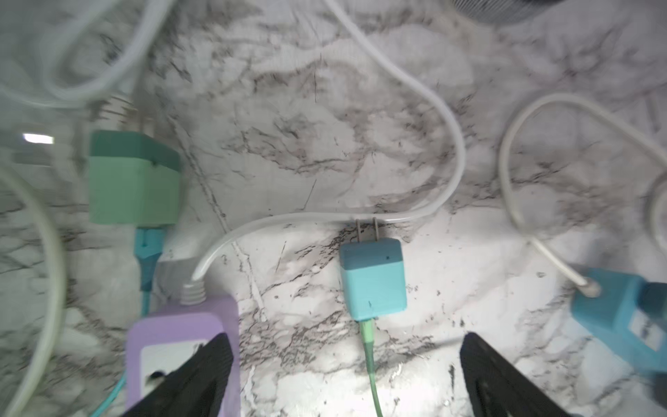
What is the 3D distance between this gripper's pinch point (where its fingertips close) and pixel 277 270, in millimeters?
76

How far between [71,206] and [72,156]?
1.08 inches

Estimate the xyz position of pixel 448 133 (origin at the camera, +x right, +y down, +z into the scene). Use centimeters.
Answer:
(8.3, -5.7, 18.0)

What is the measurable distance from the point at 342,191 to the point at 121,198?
0.392 ft

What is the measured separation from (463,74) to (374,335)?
0.651ft

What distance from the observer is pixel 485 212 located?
18.5 cm

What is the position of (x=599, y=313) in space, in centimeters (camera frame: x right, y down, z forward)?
(19.2, 7.0, 17.2)

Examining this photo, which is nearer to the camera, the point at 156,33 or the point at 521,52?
the point at 156,33

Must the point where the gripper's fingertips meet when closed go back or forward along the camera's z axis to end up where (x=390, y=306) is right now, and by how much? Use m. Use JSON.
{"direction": "forward", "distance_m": 0.044}

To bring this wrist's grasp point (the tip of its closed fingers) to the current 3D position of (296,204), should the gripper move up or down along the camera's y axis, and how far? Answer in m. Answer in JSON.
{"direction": "up", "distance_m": 0.055}

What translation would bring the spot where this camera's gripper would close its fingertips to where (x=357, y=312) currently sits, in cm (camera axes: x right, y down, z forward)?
(1.0, 0.5, 4.2)

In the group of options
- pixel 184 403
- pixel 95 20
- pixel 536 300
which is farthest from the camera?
pixel 536 300

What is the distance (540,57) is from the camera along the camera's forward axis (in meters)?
0.197

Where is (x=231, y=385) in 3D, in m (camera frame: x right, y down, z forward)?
(-0.062, 0.092, 0.131)

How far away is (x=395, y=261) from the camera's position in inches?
5.47

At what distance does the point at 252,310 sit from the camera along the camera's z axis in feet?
0.503

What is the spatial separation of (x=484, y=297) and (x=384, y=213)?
0.102m

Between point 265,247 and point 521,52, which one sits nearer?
point 265,247

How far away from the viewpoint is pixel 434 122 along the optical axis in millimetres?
179

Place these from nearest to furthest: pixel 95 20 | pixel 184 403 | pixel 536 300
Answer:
1. pixel 184 403
2. pixel 95 20
3. pixel 536 300

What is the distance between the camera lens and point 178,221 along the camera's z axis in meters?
0.145

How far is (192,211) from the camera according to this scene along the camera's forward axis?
0.488 ft

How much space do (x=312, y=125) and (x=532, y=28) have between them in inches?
8.05

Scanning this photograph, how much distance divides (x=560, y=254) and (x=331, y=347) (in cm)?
20.1

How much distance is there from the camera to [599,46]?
209 millimetres

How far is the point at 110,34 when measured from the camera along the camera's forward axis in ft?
0.466
